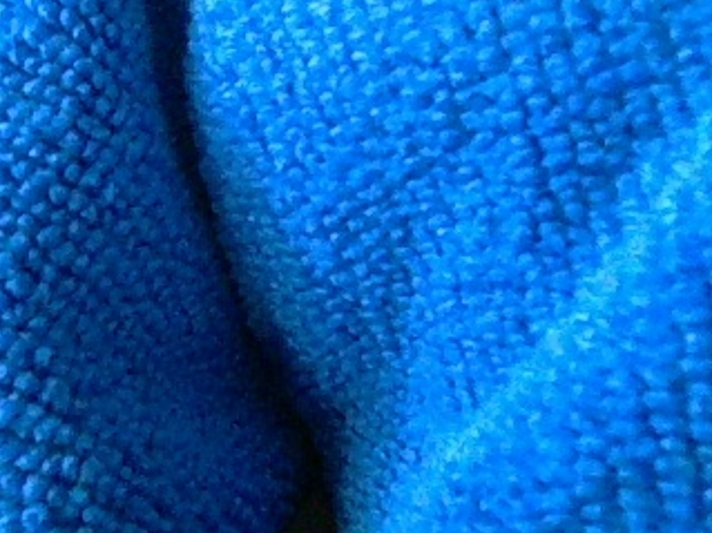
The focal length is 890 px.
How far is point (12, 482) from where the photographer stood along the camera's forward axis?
56 mm

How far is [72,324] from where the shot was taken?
0.061m

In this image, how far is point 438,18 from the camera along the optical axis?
0.196 feet

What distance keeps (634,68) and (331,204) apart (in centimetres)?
2.2

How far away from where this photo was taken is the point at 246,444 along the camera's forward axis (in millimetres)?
73

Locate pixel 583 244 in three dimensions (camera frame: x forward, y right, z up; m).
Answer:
(0.058, 0.014, 0.001)

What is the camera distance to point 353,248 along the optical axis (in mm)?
66

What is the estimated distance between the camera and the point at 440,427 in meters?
0.065

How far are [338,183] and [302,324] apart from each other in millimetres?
13

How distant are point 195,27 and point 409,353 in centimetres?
3.0

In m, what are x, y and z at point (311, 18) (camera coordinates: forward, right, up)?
(0.064, -0.003, 0.018)

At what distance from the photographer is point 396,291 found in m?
0.066

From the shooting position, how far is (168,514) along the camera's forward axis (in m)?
0.064

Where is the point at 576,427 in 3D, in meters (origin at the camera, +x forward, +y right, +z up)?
(0.056, 0.013, -0.010)

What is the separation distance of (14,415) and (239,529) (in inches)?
0.83

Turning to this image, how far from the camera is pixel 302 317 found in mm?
71
